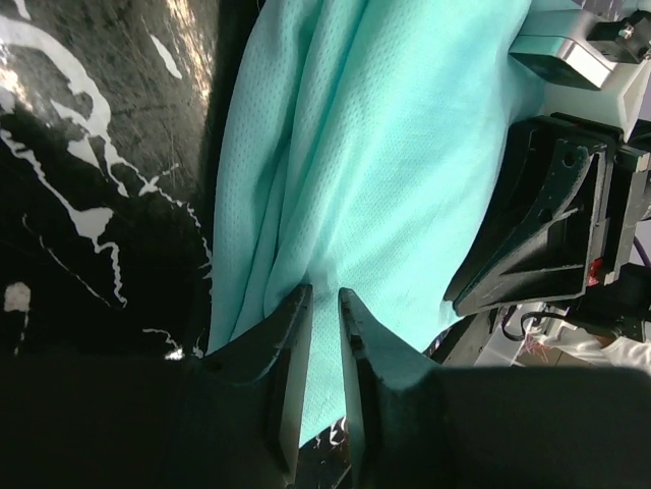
> Horizontal alignment with the teal cloth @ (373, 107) requires moving which way, left or right? Return JSON.
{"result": "right"}
> i need the depth for the teal cloth
In meters, please. Return JSON.
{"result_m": 0.127}
